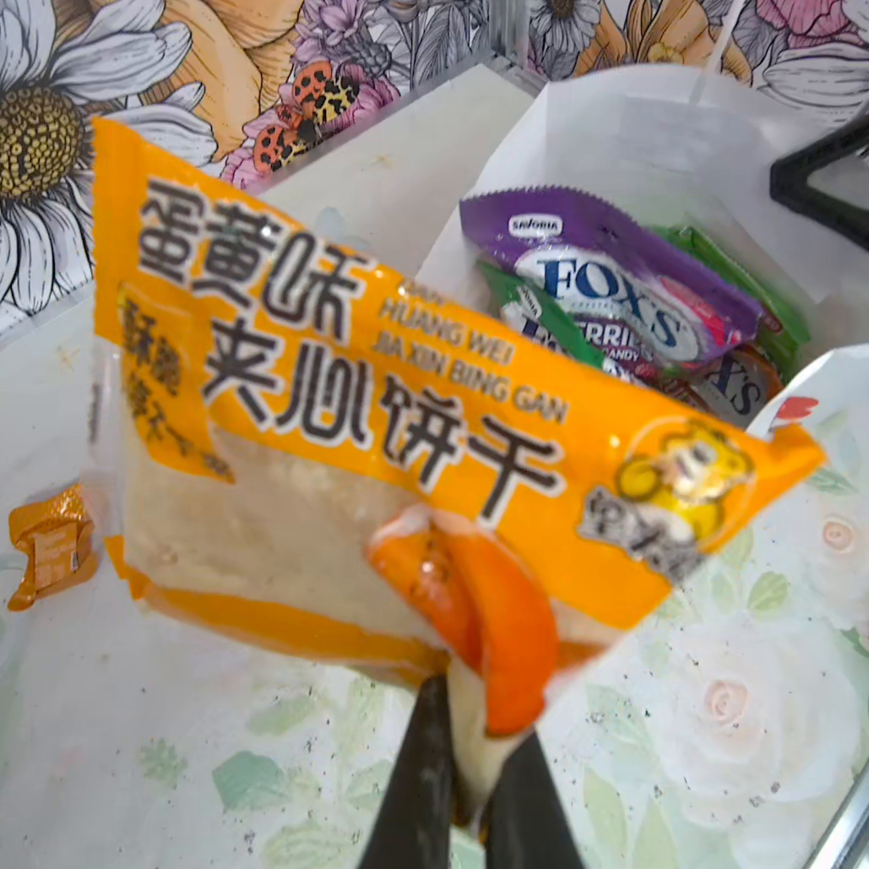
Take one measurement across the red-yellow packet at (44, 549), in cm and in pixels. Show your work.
Physical size ≈ 7.2 cm
Endpoints: (26, 505), (61, 590)
Size in pixels = √((61 - 26)² + (590 - 505)²) = 92 px
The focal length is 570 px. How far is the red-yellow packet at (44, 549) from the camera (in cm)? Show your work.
Depth = focal length × physical size / size in pixels = 570 × 7.2 / 92 = 44.6 cm
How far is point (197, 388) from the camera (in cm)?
8.7
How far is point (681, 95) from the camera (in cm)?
26.0
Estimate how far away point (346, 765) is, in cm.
36.8
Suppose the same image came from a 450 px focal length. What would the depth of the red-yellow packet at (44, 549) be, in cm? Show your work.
Depth = focal length × physical size / size in pixels = 450 × 7.2 / 92 = 35.2 cm
